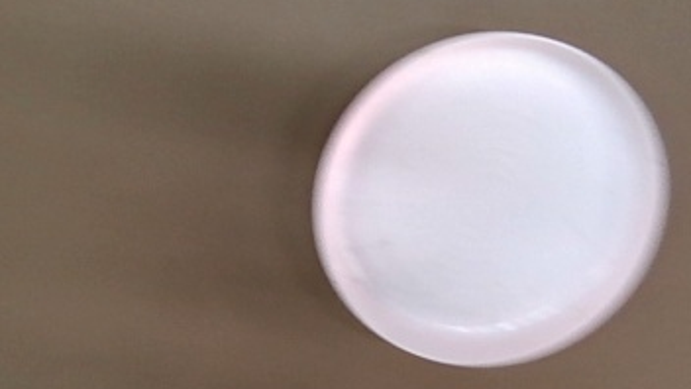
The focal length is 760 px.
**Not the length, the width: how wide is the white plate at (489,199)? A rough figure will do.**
19 cm wide.

